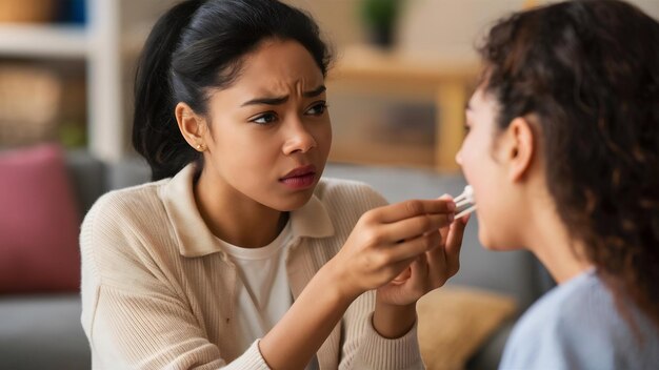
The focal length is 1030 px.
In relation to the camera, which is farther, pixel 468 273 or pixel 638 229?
pixel 468 273

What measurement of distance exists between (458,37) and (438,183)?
225 cm

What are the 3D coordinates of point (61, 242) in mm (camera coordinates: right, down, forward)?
(-833, 178, 3188)

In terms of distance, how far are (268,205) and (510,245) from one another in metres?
0.47

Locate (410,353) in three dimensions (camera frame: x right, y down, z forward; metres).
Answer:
(0.13, 0.27, 1.63)

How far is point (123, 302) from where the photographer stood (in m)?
1.59

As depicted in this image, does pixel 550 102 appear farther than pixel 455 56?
No

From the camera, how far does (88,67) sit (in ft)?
13.7

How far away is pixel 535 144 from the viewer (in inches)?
46.5

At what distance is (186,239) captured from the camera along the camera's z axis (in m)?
1.67

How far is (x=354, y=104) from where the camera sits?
5.54 m

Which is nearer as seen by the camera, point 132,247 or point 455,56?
point 132,247

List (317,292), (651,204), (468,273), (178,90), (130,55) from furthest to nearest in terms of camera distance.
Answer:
(130,55) → (468,273) → (178,90) → (317,292) → (651,204)

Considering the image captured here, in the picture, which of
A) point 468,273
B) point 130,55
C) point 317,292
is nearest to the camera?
point 317,292

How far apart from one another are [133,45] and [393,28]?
4.21ft

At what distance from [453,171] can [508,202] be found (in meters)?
3.39

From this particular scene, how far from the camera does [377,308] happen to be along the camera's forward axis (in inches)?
63.7

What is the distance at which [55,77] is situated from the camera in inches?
164

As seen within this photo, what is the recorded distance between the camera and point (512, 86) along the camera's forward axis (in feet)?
3.93

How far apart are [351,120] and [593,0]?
4313 mm

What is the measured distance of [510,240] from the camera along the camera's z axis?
1271 mm

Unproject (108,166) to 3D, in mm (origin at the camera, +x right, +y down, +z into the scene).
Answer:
(-730, -61, 3395)

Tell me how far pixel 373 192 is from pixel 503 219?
65 cm
